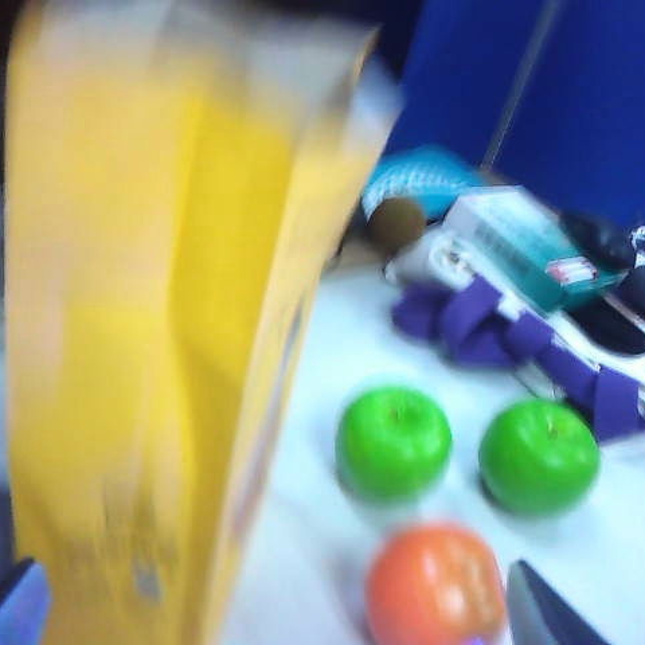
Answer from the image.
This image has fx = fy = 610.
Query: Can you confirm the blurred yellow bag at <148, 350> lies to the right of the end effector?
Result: no
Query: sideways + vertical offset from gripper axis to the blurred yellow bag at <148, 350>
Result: left 52 mm, then down 25 mm
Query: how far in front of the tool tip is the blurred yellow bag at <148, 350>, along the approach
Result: ~106 mm
